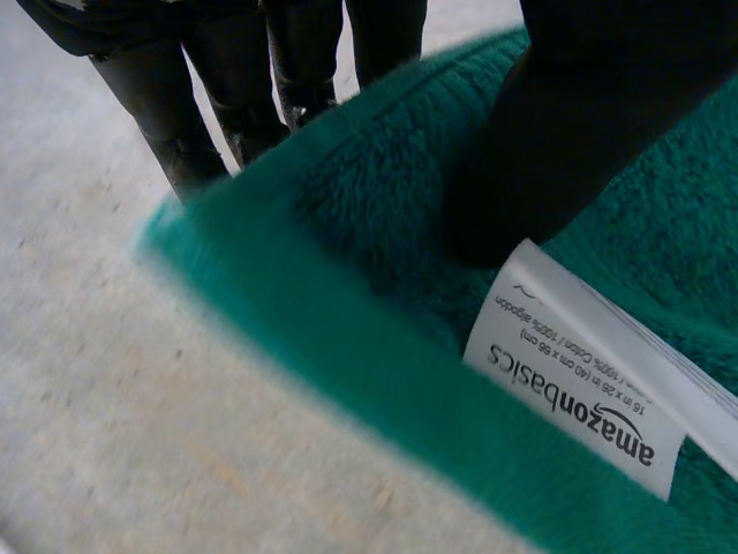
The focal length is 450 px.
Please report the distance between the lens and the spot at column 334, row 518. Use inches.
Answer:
around 21.4 in
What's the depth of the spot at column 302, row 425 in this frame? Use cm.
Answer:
around 58.6 cm
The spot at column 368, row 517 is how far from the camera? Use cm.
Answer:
around 54.2 cm
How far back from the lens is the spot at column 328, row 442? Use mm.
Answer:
around 576 mm
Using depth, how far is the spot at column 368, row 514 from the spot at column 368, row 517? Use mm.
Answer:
around 4 mm
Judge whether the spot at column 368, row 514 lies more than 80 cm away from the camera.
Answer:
no
